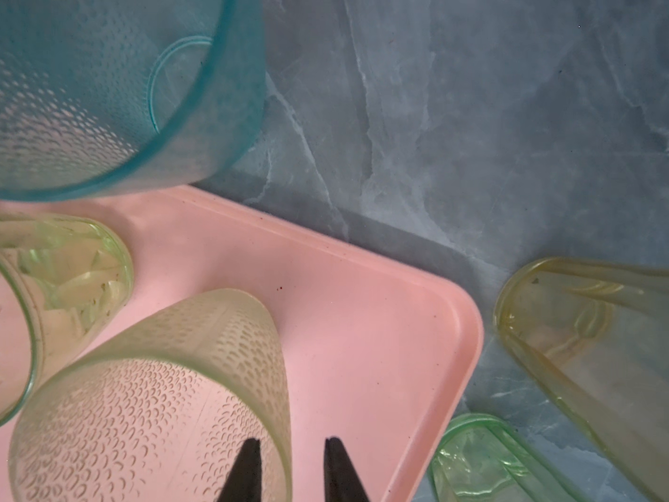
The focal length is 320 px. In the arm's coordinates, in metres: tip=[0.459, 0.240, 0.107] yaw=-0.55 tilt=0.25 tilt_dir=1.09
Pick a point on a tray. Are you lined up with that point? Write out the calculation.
Tray: pixel (379, 326)
Spot straight below the gripper: (300, 456)
Offset right in the image ≈ 0.043 m
Offset up in the image ≈ 0.006 m
Image right, in the arm's axes = (cos(yaw), sin(yaw)) = (cos(-0.55), sin(-0.55)) = (0.853, -0.523)
Image up, in the arm's axes = (-sin(yaw), cos(yaw)) = (0.523, 0.853)
Move = offset right × image right + offset up × image up = 0.043 × (0.853, -0.523) + 0.006 × (0.523, 0.853) = (0.040, -0.017) m
Goal = tip + move = (0.459, 0.240) + (0.040, -0.017) = (0.499, 0.223) m
Distance to move = √(0.040² + (-0.017)²) = 0.043 m
Lined up (within 0.02 m)? 0.043 ≥ 0.02, so no
